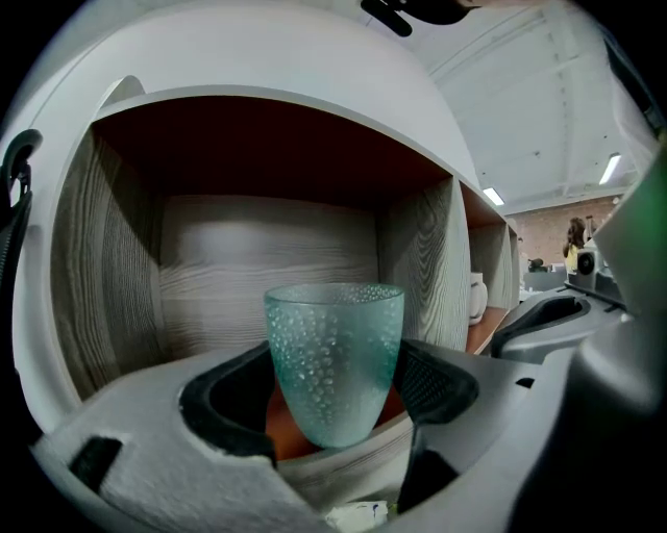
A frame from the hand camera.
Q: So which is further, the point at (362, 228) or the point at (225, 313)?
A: The point at (362, 228)
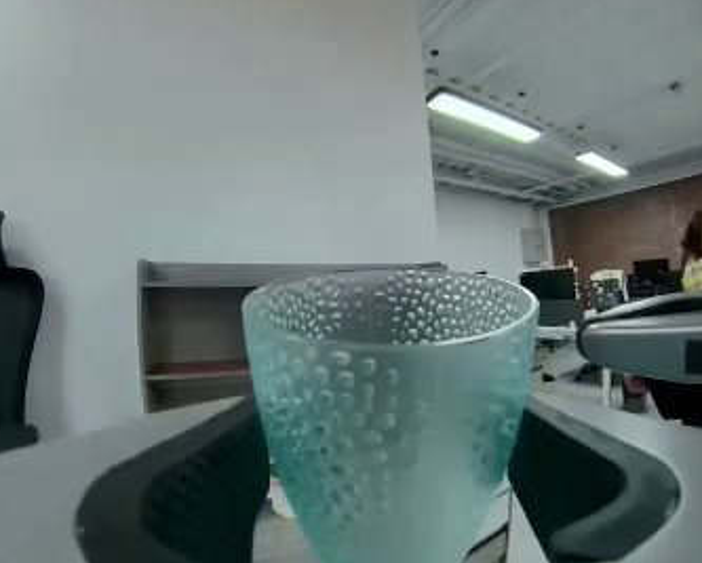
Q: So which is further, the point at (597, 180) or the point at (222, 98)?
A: The point at (597, 180)
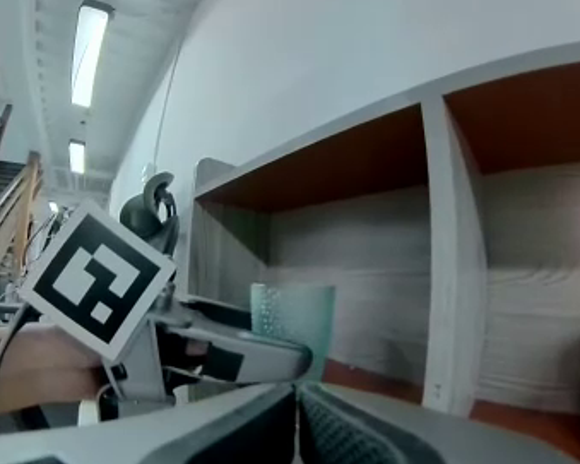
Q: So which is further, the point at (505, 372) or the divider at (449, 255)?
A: The point at (505, 372)
